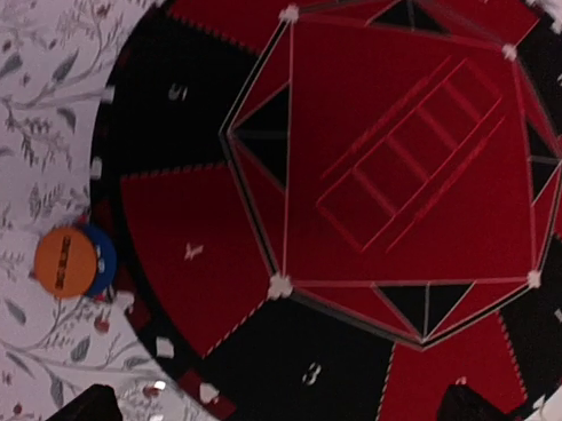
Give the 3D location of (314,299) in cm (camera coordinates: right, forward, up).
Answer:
(2.2, 25.4, -5.9)

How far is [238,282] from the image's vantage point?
0.829 feet

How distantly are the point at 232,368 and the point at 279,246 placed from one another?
0.088 metres

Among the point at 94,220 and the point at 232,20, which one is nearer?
the point at 94,220

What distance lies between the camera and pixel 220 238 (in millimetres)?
256

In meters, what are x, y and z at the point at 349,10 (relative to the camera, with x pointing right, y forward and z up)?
(0.057, 0.290, 0.164)

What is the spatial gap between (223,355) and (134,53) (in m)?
0.232

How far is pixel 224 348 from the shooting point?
0.805 feet

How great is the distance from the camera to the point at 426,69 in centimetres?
28.6

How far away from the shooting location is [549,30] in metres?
0.309

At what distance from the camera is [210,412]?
0.238 m

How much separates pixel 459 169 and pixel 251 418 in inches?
9.25

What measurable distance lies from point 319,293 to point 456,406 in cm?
17.2

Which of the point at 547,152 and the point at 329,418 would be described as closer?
the point at 329,418

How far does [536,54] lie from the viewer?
0.987 feet

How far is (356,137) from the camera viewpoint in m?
0.273

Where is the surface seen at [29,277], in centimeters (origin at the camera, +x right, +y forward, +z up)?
(-18.5, 24.3, -4.9)

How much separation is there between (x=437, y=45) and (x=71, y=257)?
0.325 m

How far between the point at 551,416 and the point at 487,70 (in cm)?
31.1

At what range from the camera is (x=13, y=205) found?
25.0 centimetres

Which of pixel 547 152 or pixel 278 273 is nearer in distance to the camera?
pixel 278 273
